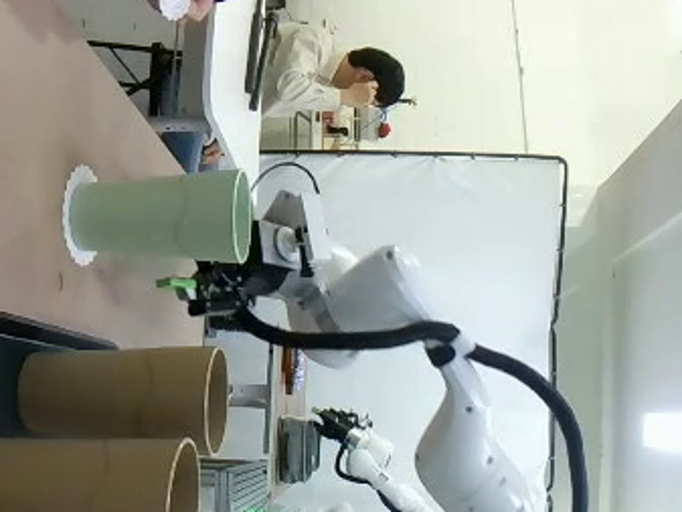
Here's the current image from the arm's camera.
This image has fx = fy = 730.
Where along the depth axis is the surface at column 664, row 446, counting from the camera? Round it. about 374 cm
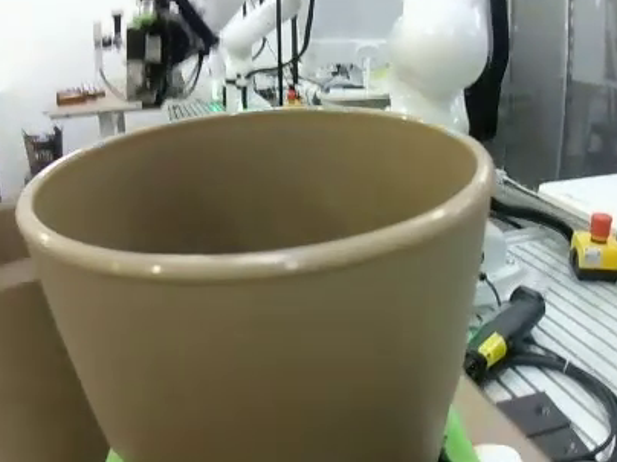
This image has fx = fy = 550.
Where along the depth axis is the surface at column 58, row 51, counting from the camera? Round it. about 266 cm
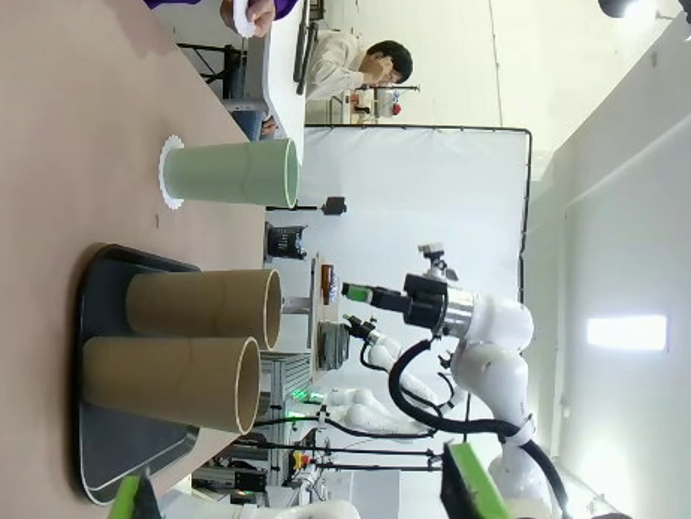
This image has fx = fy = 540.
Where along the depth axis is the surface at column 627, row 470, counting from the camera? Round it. about 318 cm
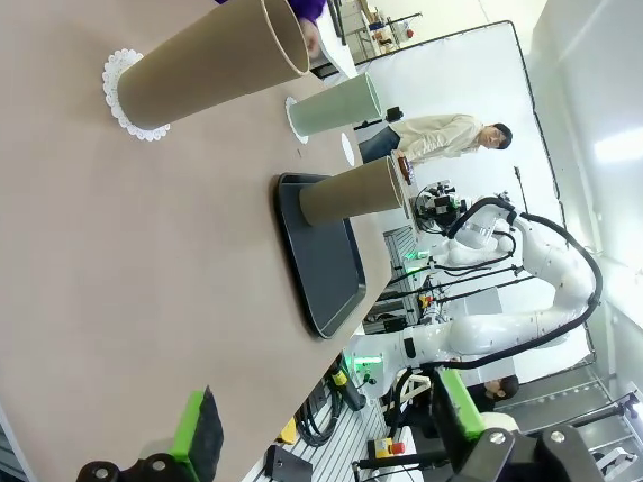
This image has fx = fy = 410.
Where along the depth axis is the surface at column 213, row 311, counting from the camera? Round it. about 38 cm
